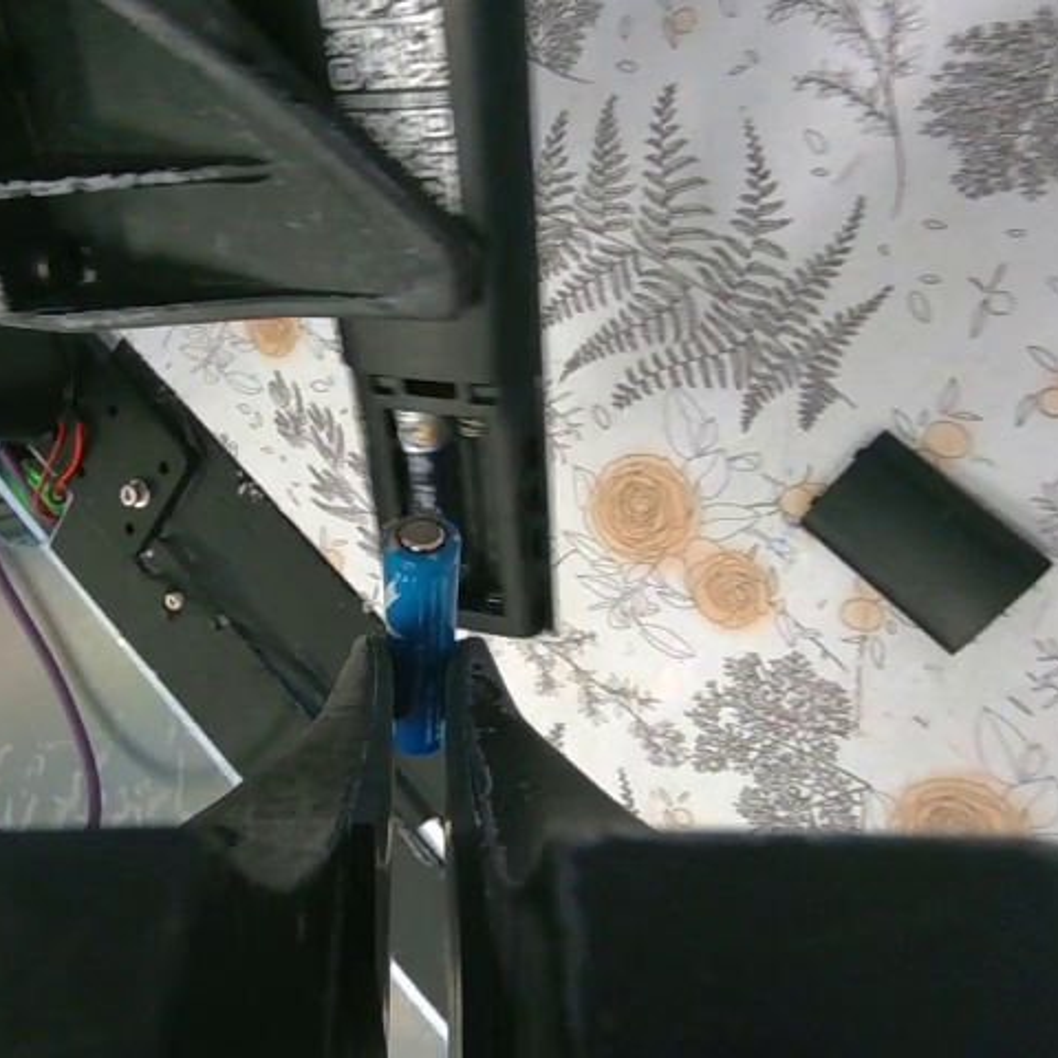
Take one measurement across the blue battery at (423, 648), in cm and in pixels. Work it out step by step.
Actual size ≈ 3.5 cm
Edges: (423, 514), (423, 754)
Size in the image = 754 − 514 = 240 px
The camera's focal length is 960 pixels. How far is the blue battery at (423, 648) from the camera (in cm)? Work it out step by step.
Distance from the camera = focal length × actual size / size in the image = 960 × 3.5 / 240 = 14.0 cm
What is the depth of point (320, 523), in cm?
41.3
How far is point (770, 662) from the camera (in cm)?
32.8
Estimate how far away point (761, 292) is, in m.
0.307
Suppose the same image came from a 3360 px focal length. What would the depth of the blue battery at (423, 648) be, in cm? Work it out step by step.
Distance from the camera = focal length × actual size / size in the image = 3360 × 3.5 / 240 = 49.0 cm
